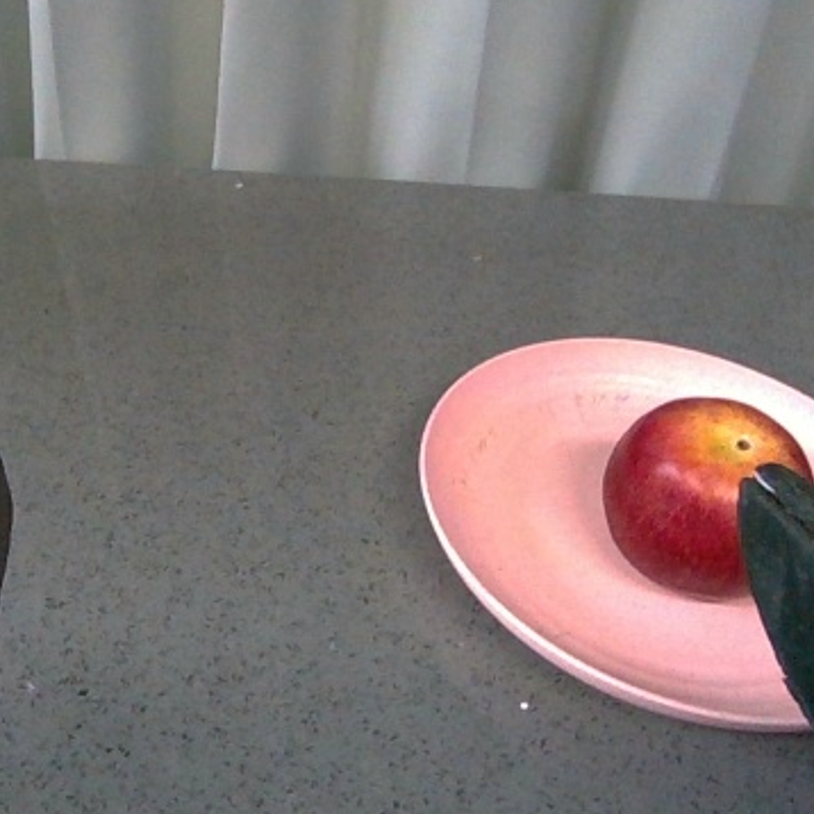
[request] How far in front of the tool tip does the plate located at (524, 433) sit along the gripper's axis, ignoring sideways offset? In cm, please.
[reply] Close to 29.2 cm.
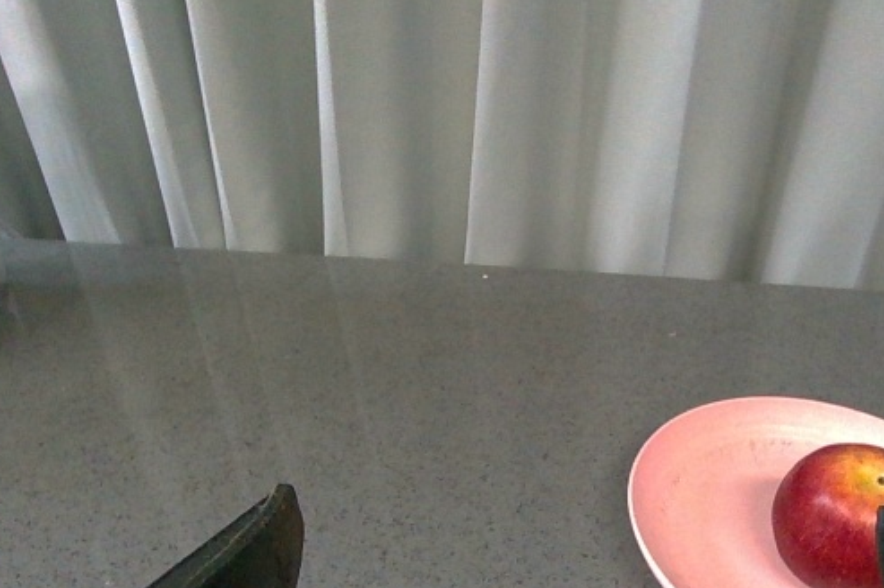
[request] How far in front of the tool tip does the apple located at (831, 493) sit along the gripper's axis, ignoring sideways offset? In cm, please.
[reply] Close to 20.2 cm.
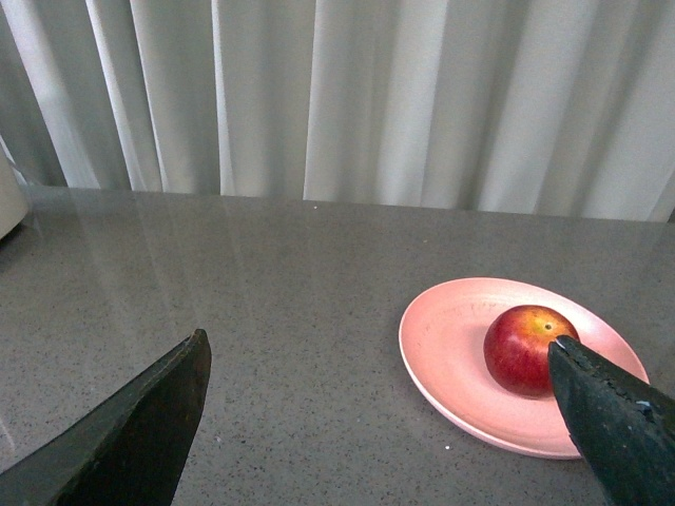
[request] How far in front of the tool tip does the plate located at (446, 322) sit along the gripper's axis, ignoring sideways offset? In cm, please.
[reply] Close to 29.2 cm.
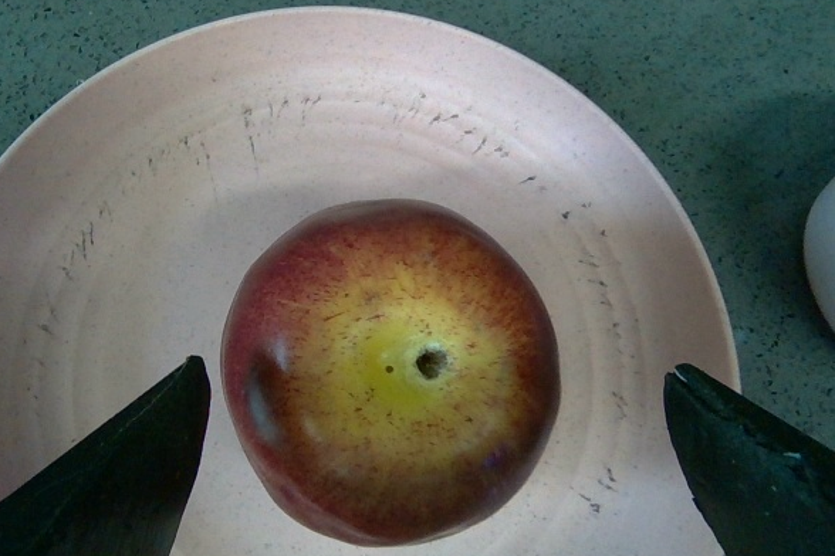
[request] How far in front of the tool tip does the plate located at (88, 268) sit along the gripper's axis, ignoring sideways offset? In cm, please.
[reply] Close to 7.5 cm.
